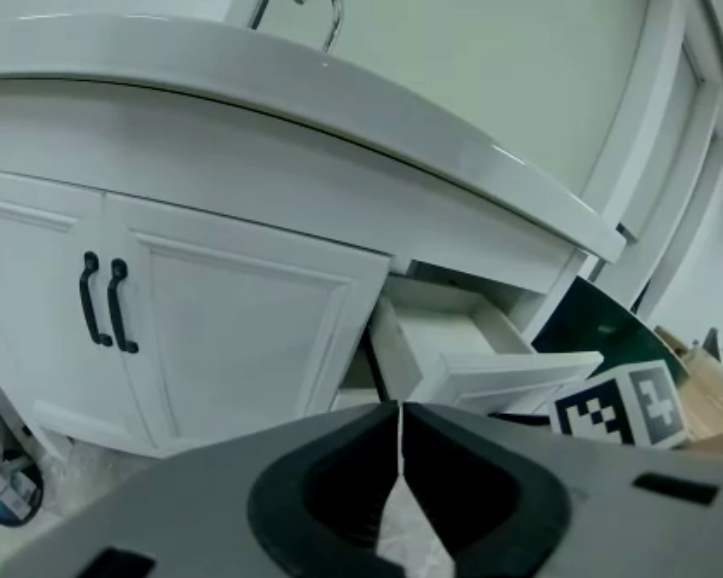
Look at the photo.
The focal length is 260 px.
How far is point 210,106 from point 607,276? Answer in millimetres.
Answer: 2547
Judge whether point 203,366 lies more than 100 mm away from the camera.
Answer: Yep.
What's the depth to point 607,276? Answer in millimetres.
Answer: 1582
